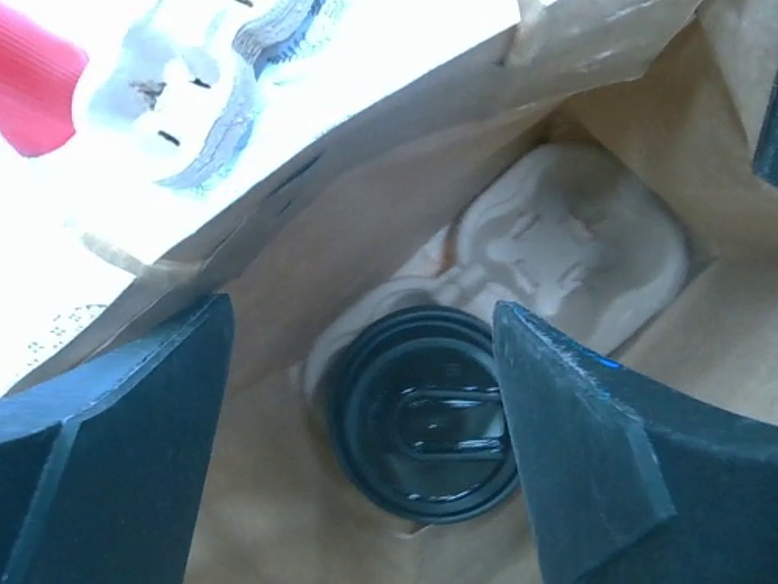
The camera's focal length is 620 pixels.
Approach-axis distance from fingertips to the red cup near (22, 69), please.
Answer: 0.273 m
